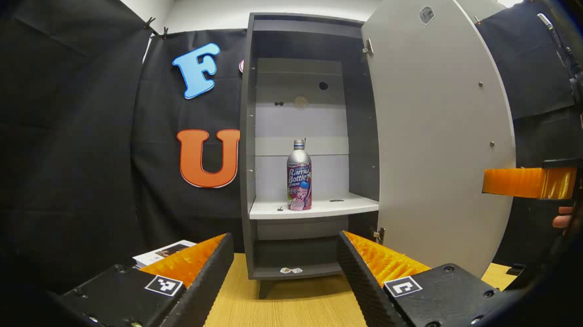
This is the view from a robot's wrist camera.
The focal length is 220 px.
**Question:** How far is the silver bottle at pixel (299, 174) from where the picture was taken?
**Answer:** 49.3 cm

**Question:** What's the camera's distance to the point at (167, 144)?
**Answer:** 82.6 cm

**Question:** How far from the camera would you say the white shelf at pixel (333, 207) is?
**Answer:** 51.1 cm

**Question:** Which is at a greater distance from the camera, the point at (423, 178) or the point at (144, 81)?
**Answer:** The point at (144, 81)

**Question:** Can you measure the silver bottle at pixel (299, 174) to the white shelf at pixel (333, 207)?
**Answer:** 13.1 cm

